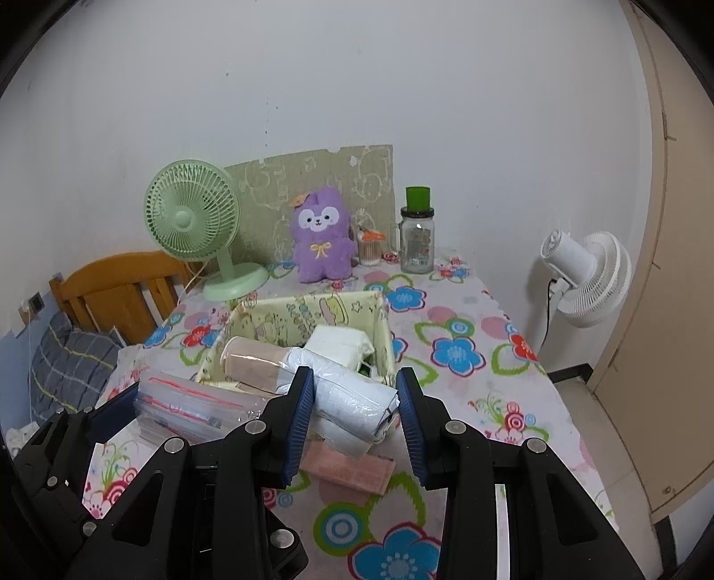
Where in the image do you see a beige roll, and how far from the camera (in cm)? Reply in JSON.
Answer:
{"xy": [255, 362], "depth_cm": 12.2}

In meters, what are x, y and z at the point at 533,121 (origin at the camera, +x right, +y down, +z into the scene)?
(0.485, -0.499, 0.501)

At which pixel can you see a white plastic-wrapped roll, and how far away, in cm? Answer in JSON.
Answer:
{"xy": [348, 397], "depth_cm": 11.1}

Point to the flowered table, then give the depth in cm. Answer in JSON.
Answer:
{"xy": [469, 402], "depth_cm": 29.8}

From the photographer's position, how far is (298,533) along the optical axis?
0.18 metres

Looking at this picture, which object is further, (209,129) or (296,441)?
(209,129)

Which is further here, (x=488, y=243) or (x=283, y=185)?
(x=488, y=243)

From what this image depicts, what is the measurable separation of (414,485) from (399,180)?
621 millimetres

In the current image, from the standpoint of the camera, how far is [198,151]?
1.789 ft

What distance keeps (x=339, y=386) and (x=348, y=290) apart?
0.44m

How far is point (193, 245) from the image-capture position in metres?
0.46

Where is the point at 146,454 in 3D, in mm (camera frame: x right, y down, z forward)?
(-272, 194, 242)

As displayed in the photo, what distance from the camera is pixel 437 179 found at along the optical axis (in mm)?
610

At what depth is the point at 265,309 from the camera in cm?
35.2

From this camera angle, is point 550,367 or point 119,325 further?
point 550,367

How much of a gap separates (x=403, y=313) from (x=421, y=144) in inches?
16.44

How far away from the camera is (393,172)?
23.78 inches

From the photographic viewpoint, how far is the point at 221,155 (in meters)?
0.56

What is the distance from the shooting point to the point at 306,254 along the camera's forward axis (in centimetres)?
57.2

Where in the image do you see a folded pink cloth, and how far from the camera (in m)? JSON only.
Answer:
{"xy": [348, 471], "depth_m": 0.235}

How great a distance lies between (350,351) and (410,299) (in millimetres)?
236
